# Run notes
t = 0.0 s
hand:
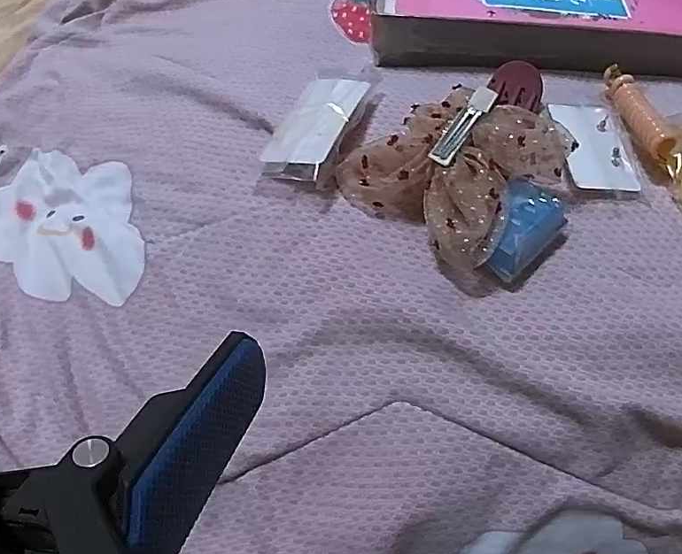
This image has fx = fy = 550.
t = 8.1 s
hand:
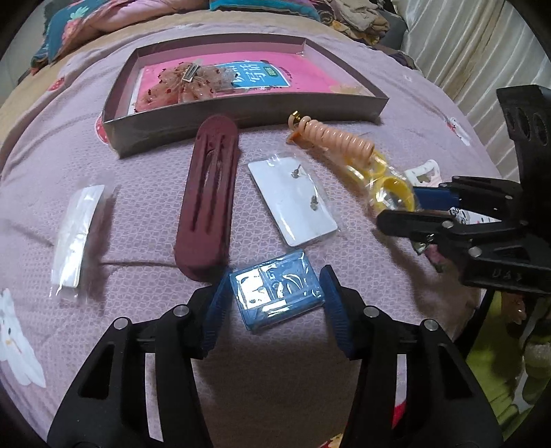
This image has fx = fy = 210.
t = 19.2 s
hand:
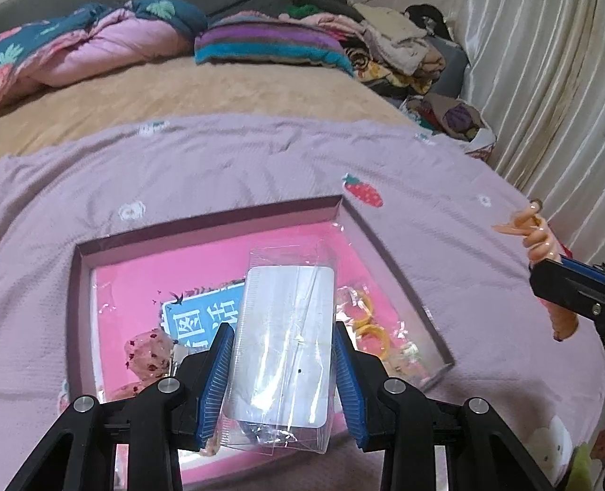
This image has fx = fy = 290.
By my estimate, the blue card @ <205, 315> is 9.5 in from the camera.
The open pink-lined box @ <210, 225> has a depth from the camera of 11.3 in.
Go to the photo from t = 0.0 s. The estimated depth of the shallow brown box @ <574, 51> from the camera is 12.0 in.
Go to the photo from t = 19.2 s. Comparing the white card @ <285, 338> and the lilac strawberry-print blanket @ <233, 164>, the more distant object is the lilac strawberry-print blanket.
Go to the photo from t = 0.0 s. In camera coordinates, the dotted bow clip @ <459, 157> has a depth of 9.2 in.
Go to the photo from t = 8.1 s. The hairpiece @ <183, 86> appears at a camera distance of 6.3 in.
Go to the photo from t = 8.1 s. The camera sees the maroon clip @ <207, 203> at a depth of 4.8 in.
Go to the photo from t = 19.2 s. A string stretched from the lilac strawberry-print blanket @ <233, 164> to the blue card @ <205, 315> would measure 9.4 in.
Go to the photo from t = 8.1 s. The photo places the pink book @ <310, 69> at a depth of 10.9 in.
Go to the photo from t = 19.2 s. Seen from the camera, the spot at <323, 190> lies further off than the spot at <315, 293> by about 10.9 in.
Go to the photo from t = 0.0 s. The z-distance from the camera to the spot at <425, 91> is 12.3 in.
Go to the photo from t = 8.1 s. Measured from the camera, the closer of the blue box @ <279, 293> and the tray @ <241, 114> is the blue box.
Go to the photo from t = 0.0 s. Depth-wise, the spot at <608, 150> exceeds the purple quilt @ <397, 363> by 1.5 in.
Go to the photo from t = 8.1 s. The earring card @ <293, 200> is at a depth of 5.2 in.
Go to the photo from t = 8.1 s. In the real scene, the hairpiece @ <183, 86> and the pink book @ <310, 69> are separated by 8.7 in, point to point.
